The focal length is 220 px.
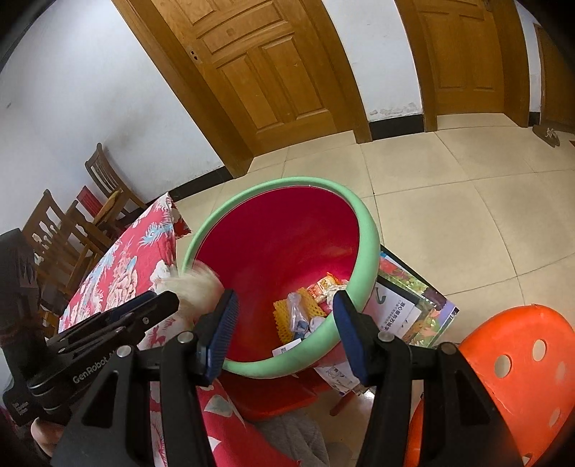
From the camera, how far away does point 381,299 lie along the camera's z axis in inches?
14.53

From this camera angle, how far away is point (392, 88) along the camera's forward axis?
881 millimetres

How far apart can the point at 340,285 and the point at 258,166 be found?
129.3 cm

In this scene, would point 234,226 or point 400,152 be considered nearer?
point 234,226

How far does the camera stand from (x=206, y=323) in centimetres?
8.7

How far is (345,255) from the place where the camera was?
1.245 feet

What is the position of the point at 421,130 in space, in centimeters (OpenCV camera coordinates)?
(80.8, -64.4, 102.0)

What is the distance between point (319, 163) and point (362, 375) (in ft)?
4.156

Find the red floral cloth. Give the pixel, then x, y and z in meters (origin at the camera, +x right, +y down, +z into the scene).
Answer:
[119, 266], at (-0.322, 0.055, 0.336)

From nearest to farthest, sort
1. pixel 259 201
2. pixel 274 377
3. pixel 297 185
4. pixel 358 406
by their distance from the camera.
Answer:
pixel 274 377
pixel 297 185
pixel 259 201
pixel 358 406

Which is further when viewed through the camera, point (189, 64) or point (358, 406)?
point (189, 64)

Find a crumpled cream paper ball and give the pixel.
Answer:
[195, 283]

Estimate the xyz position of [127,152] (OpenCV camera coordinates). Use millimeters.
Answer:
(-1307, -705, 1375)

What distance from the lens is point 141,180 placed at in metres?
1.617

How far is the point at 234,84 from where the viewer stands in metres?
1.159

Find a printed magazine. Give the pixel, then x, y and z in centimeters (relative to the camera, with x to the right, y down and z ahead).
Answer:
(409, 306), at (22.3, 12.2, 34.0)

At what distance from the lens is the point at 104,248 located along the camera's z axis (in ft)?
3.882

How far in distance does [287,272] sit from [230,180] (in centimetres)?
130.7

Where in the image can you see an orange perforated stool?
[517, 363]

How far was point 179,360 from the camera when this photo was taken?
6.2 centimetres

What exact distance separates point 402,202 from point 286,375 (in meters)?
0.872
